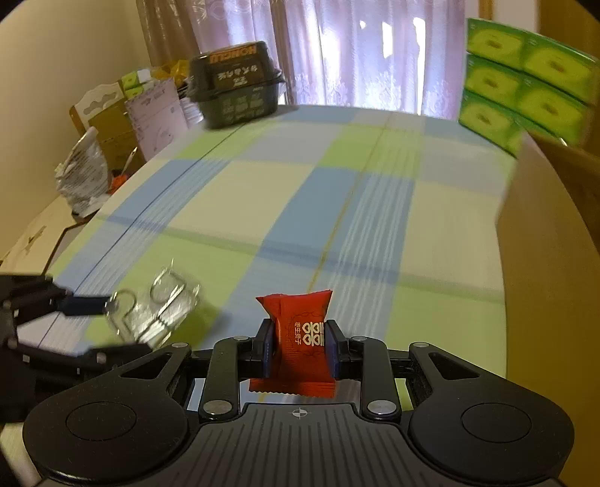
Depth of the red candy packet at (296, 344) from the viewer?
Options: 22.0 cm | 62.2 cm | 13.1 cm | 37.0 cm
13.1 cm
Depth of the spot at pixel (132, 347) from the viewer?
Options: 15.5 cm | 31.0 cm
15.5 cm
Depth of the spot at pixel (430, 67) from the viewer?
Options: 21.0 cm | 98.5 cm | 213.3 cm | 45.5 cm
98.5 cm
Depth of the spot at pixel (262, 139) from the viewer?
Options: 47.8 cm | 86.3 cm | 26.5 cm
47.8 cm
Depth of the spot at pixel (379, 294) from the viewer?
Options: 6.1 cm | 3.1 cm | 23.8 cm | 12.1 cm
23.8 cm
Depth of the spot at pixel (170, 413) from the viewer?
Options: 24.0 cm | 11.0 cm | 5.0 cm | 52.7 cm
5.0 cm
